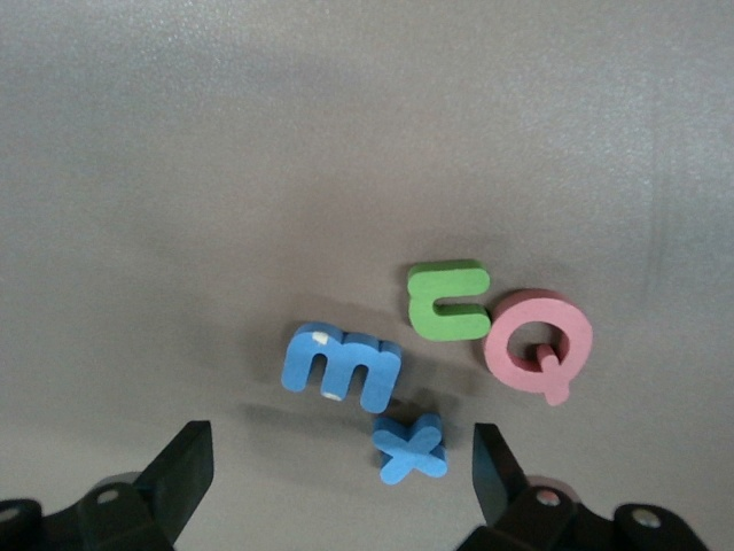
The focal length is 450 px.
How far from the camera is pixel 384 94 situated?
0.12m

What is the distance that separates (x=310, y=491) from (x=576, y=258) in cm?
12.9

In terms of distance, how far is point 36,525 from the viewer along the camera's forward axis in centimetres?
9.8

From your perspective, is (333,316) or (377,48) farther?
(333,316)

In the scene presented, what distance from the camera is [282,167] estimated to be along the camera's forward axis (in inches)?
5.16

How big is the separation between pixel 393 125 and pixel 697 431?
0.473 ft

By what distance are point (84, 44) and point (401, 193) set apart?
0.323ft

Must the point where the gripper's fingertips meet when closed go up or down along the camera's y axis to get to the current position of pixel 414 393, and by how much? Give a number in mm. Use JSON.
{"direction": "up", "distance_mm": 23}

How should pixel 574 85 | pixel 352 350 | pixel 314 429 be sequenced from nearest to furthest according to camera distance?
pixel 574 85 → pixel 352 350 → pixel 314 429

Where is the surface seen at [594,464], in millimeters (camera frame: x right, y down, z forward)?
(80, 66, 158)

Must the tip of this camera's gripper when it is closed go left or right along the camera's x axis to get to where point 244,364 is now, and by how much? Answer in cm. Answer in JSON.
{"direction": "left", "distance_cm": 3.4}

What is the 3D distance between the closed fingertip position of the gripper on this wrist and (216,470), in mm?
52

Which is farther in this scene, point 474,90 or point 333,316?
point 333,316

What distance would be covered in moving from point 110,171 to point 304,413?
0.334 ft

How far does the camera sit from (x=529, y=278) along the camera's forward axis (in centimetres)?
13.7

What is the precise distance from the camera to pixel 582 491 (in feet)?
0.53

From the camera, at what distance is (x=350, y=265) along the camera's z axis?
0.14 metres

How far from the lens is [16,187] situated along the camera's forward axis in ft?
0.46

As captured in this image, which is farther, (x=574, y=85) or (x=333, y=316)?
(x=333, y=316)

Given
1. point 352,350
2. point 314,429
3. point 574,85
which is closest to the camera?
point 574,85

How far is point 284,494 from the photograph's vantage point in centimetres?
17.4

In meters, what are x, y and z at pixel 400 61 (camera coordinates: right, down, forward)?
(0.008, -0.059, 0.119)

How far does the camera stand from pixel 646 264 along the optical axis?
13.3 cm

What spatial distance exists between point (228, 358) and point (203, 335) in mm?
12

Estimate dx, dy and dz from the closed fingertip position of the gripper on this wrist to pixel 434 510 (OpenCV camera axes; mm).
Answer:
(35, 27, 7)

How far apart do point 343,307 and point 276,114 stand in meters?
0.06

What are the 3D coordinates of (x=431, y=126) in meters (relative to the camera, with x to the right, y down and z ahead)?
(0.017, -0.043, 0.125)
